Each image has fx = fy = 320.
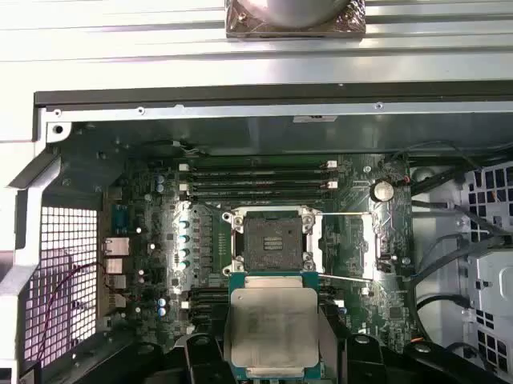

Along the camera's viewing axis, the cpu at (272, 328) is 157 mm out.
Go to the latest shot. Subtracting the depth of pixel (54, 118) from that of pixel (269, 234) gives 136 mm.
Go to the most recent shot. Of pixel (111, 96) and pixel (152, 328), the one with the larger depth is pixel (152, 328).
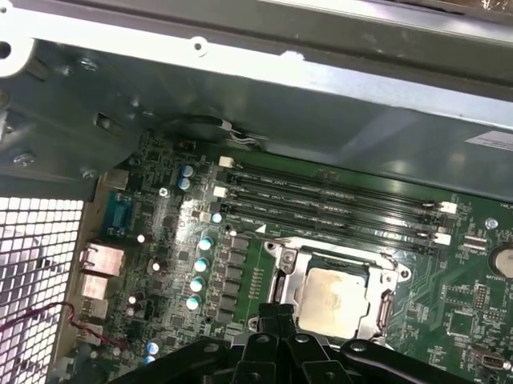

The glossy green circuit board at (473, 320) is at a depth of 217 mm.
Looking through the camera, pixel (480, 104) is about 74 mm away.
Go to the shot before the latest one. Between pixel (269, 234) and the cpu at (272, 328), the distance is 168 mm.
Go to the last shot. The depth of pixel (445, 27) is 73 mm.
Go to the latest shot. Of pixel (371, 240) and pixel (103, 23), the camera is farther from pixel (371, 240).
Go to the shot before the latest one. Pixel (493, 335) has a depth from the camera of 298 mm.
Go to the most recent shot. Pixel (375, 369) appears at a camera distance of 100 mm.
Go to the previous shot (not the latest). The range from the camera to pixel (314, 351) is 155 mm.
